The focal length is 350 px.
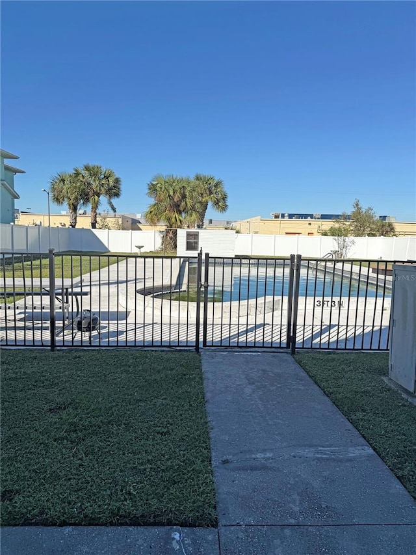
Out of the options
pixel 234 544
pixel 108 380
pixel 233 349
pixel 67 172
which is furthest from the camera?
pixel 67 172

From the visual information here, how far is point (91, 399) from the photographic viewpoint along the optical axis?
295cm

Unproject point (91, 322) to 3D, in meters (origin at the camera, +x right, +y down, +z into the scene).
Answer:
(-1.71, 0.66, 5.09)

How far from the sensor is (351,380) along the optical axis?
359 centimetres

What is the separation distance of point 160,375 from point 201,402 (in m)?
0.73

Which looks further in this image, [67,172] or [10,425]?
[67,172]

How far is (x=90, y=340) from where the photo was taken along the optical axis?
14.9 ft

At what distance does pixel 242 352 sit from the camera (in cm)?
448

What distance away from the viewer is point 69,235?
23422mm

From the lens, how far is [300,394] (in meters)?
3.21

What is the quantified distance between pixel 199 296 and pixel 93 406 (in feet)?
6.47

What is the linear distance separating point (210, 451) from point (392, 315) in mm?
2369

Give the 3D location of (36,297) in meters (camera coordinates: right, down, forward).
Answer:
(-4.24, 0.48, 8.55)

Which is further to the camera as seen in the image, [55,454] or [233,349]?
[233,349]

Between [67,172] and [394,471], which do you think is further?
[67,172]

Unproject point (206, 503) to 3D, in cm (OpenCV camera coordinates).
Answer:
(-1, 116, 177)

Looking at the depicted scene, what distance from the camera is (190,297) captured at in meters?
9.32

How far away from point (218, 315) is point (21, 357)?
382 centimetres

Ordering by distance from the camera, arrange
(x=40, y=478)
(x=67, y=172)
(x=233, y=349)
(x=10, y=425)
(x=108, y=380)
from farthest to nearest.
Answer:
(x=67, y=172), (x=233, y=349), (x=108, y=380), (x=10, y=425), (x=40, y=478)

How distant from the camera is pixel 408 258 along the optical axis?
2077 centimetres

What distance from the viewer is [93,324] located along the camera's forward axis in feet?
18.9

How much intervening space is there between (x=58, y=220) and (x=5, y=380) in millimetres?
49005

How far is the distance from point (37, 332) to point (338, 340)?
4.78 meters
